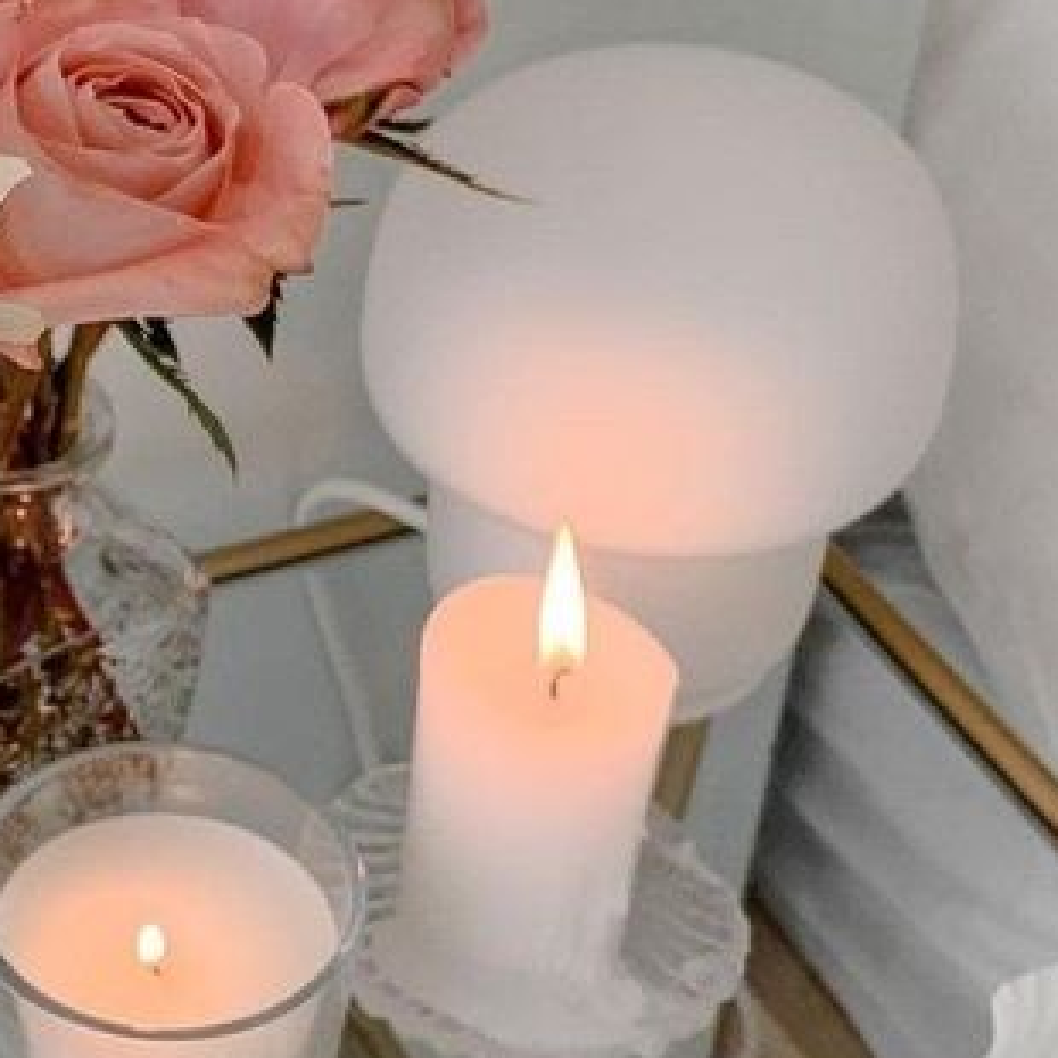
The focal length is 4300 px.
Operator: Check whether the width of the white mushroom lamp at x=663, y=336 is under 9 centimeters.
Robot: no
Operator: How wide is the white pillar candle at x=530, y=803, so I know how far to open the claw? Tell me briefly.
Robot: The white pillar candle at x=530, y=803: about 4.8 centimeters.
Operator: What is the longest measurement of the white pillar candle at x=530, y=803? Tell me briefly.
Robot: Looks like 10.4 centimeters.
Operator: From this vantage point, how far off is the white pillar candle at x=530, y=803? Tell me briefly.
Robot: Approximately 87.5 centimeters.
